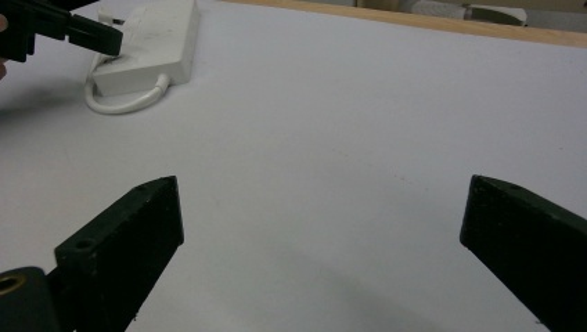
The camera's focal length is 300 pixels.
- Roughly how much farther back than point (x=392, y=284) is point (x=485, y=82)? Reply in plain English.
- 110 mm more distance.
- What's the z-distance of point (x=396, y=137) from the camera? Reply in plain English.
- Somewhere near 214 mm.
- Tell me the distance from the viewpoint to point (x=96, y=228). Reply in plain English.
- 63 mm.
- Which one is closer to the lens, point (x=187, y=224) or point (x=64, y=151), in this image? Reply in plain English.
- It's point (x=187, y=224).
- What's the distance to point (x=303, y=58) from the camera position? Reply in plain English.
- It's 313 mm away.
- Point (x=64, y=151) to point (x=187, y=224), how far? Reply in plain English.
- Roughly 144 mm.
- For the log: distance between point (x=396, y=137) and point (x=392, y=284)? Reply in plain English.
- About 108 mm, straight-line.
